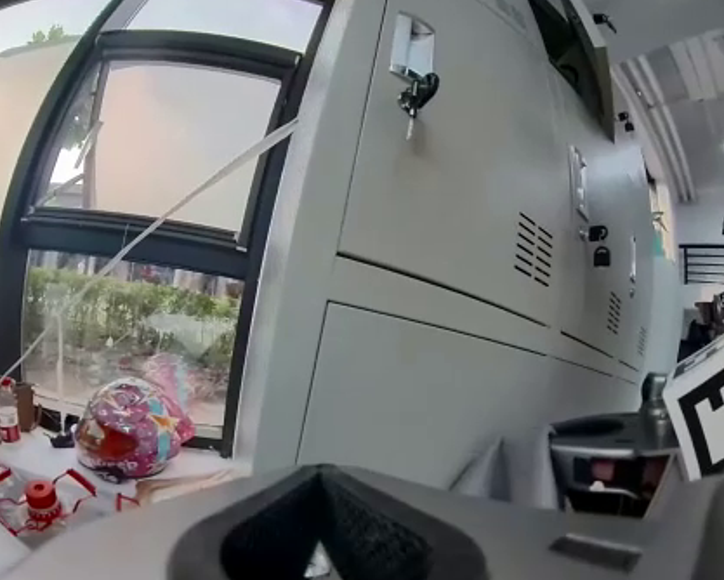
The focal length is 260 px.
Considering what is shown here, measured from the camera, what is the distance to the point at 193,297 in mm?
797

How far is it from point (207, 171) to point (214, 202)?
0.145 meters

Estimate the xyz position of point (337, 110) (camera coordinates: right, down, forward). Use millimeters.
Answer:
(-13, -128, 173)

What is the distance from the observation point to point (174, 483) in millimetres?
463

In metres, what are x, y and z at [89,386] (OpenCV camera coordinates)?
(-1.022, 0.320, 0.621)

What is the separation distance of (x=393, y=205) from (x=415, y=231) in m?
0.025

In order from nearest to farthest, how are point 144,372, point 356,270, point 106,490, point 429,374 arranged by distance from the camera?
point 356,270 → point 429,374 → point 106,490 → point 144,372

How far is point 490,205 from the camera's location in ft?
0.757

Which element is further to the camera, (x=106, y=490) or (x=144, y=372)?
(x=144, y=372)

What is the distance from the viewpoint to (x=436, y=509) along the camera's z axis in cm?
6.2

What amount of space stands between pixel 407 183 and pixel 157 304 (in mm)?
937

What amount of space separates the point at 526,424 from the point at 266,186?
884 mm

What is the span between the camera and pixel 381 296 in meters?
0.180

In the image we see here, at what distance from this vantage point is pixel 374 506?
0.063 m

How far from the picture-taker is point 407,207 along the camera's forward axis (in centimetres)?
19.2

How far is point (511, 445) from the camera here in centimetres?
17.5

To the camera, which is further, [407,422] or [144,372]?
[144,372]

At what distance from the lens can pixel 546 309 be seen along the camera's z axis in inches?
10.47

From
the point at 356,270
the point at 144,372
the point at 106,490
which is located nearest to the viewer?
the point at 356,270

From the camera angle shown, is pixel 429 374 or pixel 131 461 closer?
pixel 429 374

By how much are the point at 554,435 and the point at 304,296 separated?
0.213 meters

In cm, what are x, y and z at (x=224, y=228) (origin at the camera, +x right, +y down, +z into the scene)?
(-43.9, -21.6, 78.9)

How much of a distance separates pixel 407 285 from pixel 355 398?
3.44 inches
